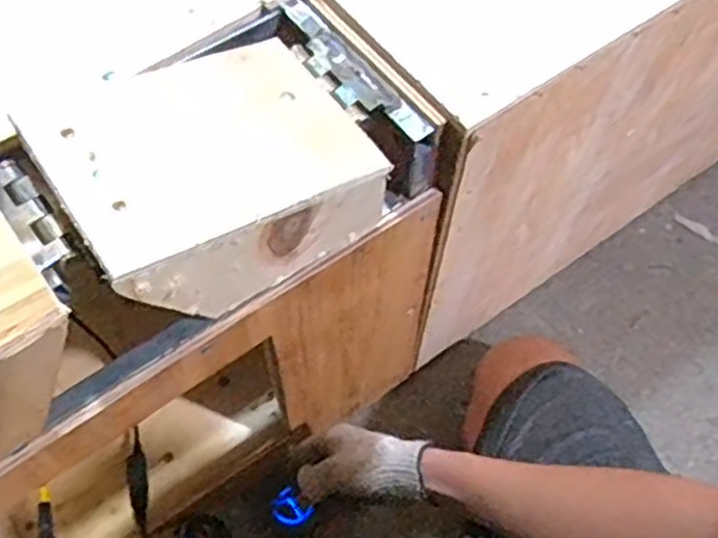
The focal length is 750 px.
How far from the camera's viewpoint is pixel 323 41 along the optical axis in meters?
0.555

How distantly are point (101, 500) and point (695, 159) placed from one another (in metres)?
0.774

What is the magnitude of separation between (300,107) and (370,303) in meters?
0.196

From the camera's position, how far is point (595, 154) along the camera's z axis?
70.2cm

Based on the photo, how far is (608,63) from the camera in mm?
568

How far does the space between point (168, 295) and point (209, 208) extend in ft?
0.193

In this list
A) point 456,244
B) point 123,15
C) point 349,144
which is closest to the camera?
point 349,144

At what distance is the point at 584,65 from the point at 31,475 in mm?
473

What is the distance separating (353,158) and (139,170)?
13.6cm

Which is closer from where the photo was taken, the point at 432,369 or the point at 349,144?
the point at 349,144

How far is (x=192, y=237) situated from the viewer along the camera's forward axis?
0.433 m

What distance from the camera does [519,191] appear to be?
25.32 inches

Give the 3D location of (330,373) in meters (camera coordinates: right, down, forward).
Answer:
(-0.028, 0.100, 0.703)

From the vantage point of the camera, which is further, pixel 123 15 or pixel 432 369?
pixel 432 369

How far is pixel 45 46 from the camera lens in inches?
21.15

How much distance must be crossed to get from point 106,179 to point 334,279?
0.636ft

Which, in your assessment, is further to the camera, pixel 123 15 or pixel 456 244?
pixel 456 244

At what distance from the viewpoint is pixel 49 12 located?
55.9cm

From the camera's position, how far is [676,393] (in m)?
0.875

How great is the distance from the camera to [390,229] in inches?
22.35

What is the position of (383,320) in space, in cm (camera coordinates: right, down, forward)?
(2.2, 4.9, 69.0)

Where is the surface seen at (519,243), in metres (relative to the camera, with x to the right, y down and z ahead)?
(0.156, -0.023, 0.748)

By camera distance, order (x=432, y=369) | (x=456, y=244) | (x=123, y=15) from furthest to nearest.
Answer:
1. (x=432, y=369)
2. (x=456, y=244)
3. (x=123, y=15)
